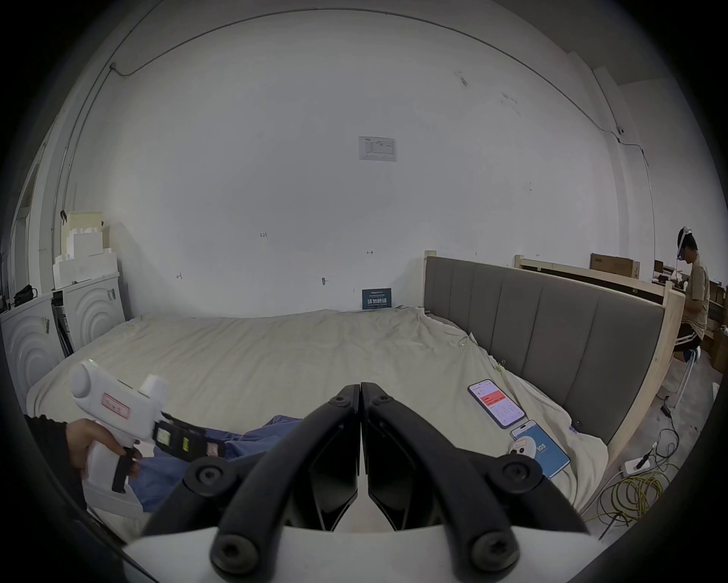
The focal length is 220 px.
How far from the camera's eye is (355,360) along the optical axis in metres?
0.668

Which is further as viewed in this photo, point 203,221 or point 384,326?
point 203,221

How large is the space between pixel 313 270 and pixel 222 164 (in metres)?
0.895

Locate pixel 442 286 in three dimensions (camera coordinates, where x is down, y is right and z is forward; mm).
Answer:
(-25, 368, 971)

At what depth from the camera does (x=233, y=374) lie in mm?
556

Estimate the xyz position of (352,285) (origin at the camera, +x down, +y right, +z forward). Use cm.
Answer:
(-3.5, -6.9, 124.3)

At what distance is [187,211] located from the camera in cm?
98.6

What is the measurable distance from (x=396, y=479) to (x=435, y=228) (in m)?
1.337

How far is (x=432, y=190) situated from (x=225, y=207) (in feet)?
4.097

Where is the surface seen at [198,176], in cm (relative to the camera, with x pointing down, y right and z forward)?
(-71.9, -103.1, 94.9)

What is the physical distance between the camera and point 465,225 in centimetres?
126.9

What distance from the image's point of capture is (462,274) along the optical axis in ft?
2.607

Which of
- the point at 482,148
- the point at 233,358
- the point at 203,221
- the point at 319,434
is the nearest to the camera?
the point at 319,434

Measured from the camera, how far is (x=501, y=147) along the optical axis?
1181mm

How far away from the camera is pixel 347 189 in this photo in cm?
112.5

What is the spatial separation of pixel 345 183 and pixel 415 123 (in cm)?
63.3

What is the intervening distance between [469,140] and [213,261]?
6.088ft

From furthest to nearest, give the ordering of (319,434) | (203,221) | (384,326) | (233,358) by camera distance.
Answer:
(203,221)
(384,326)
(233,358)
(319,434)

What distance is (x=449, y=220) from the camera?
4.090 feet

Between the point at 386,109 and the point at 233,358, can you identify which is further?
the point at 386,109

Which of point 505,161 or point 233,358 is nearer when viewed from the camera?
point 233,358

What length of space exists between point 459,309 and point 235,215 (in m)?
1.263

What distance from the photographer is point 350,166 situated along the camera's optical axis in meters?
1.097
